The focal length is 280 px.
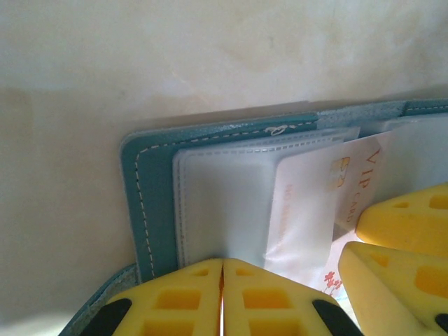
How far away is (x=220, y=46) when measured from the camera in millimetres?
66

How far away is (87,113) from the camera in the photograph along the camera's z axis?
60 mm

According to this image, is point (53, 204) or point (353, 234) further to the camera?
point (353, 234)

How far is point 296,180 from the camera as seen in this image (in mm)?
90

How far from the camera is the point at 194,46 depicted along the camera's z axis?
0.208 feet

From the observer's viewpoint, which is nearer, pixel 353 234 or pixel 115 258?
pixel 115 258

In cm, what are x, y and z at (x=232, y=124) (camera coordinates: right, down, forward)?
(0.3, -1.2, 7.4)

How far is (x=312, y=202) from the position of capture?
98mm

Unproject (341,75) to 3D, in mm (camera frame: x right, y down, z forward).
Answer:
(38, -30, 86)

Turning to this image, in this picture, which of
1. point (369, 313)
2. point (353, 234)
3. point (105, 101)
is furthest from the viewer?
point (353, 234)

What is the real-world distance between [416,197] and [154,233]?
3.94 inches

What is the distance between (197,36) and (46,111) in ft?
0.119

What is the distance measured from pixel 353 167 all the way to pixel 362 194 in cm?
1.6

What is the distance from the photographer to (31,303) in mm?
74

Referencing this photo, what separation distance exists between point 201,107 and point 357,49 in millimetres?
53

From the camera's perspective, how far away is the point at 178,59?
0.207ft

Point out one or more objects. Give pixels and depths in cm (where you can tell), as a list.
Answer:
- clear sleeve (217, 203)
- pale marbled table (210, 56): 6.6 cm
- white credit card (308, 203): 9.7 cm

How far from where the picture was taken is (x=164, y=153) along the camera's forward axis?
2.70 inches
